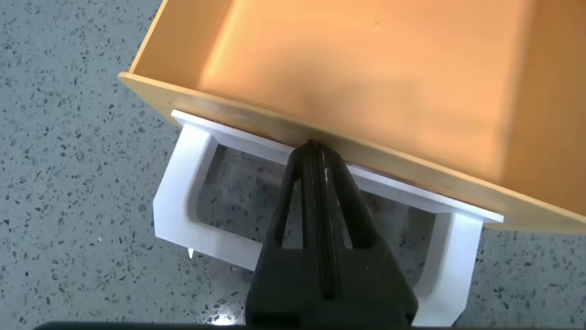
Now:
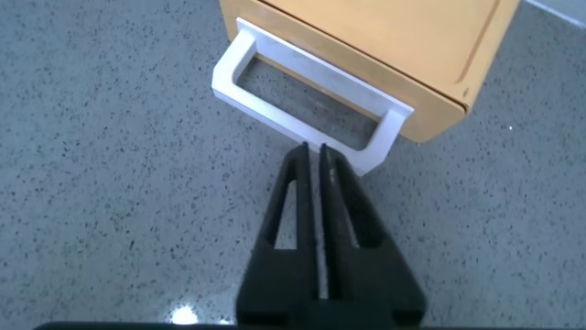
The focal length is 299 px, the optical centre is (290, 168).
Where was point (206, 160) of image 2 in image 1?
hidden
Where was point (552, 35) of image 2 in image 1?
out of view
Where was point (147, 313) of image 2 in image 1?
out of view
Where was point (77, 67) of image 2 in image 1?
[49, 35]
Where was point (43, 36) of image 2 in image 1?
out of view
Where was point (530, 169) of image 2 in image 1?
out of view
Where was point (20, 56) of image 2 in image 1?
out of view
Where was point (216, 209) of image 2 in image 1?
hidden
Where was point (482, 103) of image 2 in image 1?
out of view
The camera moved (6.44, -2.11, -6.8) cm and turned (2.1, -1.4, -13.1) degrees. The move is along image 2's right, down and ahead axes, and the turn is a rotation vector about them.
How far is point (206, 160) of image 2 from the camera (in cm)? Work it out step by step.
In image 1: hidden, so can't triangulate
Depth ≈ 25.4 cm
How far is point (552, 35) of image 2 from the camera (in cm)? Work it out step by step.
In image 1: out of view, so can't triangulate
Depth ≈ 30.0 cm
